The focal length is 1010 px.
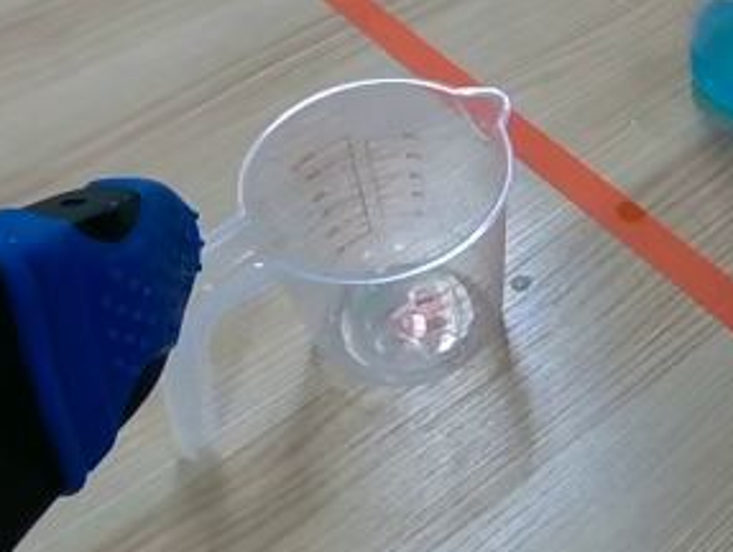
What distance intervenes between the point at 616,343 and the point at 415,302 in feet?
0.301

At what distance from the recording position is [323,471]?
0.369 metres

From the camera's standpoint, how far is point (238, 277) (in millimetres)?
330

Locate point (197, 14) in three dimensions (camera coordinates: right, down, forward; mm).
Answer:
(-91, -143, 555)

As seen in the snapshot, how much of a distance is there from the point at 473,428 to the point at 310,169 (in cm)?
11.2

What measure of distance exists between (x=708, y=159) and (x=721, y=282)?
71 millimetres

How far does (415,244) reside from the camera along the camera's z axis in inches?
16.47

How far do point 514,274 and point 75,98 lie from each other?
0.818ft

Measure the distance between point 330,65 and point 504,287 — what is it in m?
0.171

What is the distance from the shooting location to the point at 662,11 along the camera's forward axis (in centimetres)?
50.7

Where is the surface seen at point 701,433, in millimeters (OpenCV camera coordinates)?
(120, 57, 354)

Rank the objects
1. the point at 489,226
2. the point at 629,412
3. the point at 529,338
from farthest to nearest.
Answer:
1. the point at 529,338
2. the point at 629,412
3. the point at 489,226

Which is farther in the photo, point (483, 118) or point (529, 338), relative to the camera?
point (529, 338)

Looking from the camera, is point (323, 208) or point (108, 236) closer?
point (108, 236)

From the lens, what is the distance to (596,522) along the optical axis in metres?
0.341

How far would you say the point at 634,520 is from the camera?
1.112 feet

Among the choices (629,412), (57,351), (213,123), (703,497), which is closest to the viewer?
(57,351)

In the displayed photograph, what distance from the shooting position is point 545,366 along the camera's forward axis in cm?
38.2

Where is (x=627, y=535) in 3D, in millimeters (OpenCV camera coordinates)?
(87, 87, 336)

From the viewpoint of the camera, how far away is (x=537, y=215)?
42.9 centimetres

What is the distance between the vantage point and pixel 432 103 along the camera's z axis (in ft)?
1.184

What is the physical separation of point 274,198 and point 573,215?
0.446ft

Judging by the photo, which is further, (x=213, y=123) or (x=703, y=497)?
(x=213, y=123)
